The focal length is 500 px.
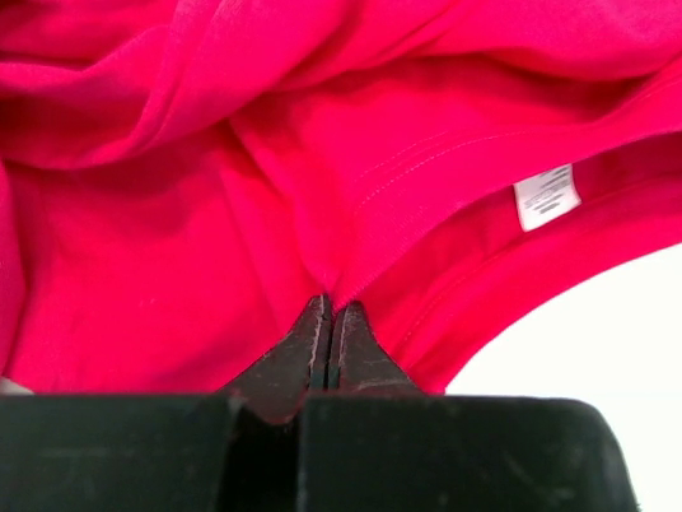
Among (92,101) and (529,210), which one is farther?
(529,210)

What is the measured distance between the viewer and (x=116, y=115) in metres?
0.16

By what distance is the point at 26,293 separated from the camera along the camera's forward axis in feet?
0.59

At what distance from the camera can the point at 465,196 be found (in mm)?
160

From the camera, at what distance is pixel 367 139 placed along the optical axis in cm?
17.1

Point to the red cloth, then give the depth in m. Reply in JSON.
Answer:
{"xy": [214, 237], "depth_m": 0.183}

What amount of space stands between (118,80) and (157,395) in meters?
0.14

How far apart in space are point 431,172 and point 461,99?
0.03 metres

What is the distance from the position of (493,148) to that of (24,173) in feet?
0.53

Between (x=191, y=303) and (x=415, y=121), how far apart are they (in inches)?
4.07

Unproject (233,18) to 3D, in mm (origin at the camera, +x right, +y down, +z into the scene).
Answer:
(-29, -65, 136)

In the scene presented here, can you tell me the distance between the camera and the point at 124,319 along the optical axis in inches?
7.25

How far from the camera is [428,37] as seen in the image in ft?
0.49

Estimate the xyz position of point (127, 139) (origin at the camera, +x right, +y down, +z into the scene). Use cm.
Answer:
(-6.4, -3.5, 15.1)

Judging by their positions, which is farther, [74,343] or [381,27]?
[74,343]

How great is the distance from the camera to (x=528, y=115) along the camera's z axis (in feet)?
0.56

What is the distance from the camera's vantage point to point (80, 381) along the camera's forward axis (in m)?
0.18
